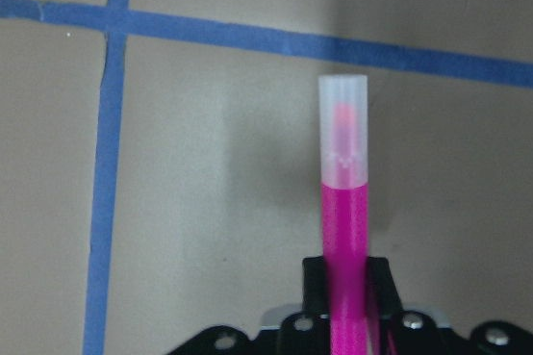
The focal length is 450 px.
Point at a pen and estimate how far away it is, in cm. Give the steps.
Pixel: (342, 92)
Edges: (322, 215), (366, 214)
Apparent size = sqrt((366 - 322)^2 + (215 - 214)^2) = 44 px
True size: about 1.5 cm
Distance from the camera = focal length * true size / apparent size = 450 * 1.5 / 44 = 15.3 cm
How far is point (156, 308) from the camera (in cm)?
21.0
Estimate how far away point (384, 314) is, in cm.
12.2
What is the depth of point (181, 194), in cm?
20.2
